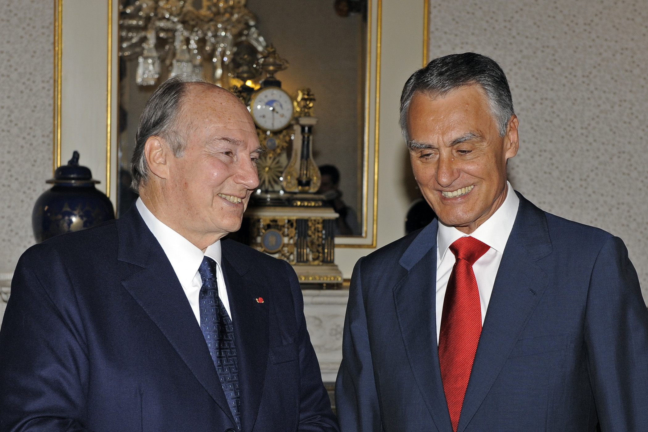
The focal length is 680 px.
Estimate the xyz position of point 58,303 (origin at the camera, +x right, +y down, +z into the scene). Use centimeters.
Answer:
(-56, 19, 143)

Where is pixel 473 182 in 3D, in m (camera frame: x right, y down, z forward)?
(0.35, -0.08, 1.61)

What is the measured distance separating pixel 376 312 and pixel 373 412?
252mm

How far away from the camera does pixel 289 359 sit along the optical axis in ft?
5.60

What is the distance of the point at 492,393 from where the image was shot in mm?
1498

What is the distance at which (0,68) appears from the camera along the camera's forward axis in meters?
3.76

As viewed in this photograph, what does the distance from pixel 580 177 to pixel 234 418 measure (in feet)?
10.6

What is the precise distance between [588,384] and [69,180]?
264 cm

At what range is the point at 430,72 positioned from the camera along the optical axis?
5.46 feet

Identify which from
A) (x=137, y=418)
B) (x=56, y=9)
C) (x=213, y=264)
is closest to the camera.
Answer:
(x=137, y=418)

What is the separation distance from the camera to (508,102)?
1676mm

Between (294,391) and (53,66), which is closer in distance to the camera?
(294,391)

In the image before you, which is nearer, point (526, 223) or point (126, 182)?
point (526, 223)

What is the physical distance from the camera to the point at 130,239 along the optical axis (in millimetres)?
1617

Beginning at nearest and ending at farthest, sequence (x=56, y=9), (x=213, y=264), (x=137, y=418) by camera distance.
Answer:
(x=137, y=418)
(x=213, y=264)
(x=56, y=9)

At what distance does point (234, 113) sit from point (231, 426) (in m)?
0.74

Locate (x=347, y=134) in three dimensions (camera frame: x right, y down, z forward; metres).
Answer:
(0.14, -0.49, 4.04)

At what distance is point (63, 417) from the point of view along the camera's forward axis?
1.36 metres

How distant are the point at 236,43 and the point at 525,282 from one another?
2.83m

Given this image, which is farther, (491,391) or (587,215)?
(587,215)

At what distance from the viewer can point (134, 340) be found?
1472mm

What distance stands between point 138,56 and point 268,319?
2.64 metres

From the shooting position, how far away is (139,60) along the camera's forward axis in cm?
379
